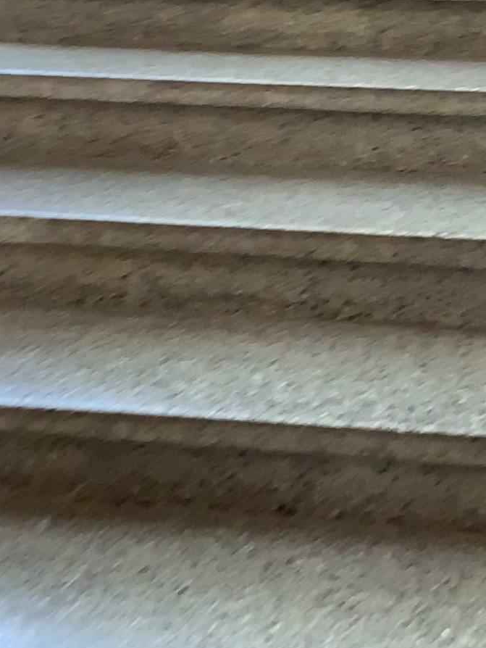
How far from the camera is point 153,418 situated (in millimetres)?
1507

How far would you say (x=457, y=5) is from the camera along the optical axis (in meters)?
2.11

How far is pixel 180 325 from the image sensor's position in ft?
5.72

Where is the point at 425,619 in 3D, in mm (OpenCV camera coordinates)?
(209, 334, 1363)

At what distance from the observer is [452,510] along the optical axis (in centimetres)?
151

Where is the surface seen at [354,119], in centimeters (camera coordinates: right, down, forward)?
(19, -35, 194)

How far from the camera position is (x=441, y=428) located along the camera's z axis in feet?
4.78

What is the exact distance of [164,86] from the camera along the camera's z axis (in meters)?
1.96

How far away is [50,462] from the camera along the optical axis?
156 cm

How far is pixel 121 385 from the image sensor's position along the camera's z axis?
1.59 metres

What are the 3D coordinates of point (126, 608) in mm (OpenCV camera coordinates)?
(-134, 324, 1390)

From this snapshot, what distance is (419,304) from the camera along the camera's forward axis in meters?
1.71
